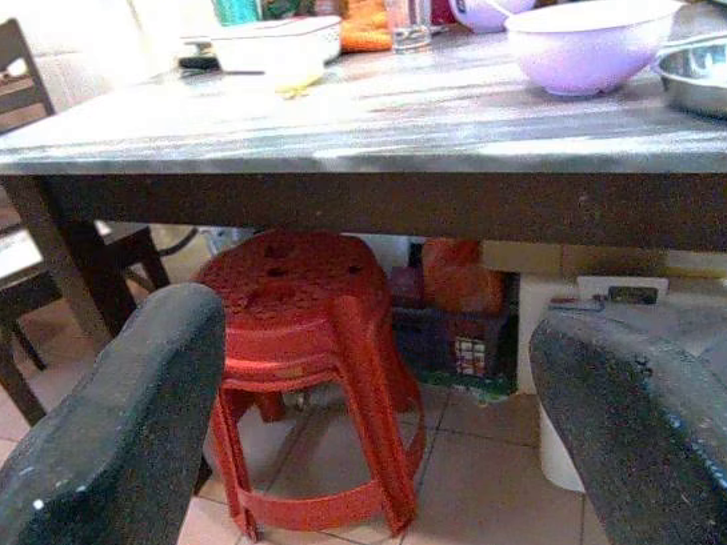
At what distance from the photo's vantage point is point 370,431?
2.691 feet

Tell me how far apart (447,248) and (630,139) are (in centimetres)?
71.4

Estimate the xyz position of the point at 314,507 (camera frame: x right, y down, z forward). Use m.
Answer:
(-0.080, 0.379, 0.867)

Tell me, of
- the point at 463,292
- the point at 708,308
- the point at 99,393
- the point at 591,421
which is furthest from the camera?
the point at 463,292

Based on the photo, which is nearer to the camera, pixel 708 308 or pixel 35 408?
pixel 708 308

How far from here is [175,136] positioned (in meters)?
0.603

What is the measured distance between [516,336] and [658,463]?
111.3 cm

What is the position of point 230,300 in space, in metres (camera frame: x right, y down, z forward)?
(-0.191, 0.040, 0.776)

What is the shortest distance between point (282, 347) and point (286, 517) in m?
0.354

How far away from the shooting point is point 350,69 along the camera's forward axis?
0.767 meters

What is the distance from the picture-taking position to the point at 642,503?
0.239 feet

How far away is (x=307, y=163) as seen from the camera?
1.576ft

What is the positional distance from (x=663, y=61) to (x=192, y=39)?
75.5 centimetres

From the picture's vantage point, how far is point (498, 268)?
103.7cm

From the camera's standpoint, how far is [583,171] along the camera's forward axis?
400 mm

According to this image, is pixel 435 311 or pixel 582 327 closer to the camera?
pixel 582 327

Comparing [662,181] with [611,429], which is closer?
[611,429]

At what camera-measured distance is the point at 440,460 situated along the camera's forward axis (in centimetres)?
106.7

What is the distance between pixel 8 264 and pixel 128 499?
123.8 centimetres

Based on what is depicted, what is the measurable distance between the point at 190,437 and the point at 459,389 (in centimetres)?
118.4

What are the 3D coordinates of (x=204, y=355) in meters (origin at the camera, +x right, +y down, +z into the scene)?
(-0.026, 0.013, 0.088)

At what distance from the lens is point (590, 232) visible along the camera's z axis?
18.32 inches

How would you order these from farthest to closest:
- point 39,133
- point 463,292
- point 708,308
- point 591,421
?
point 463,292
point 708,308
point 39,133
point 591,421
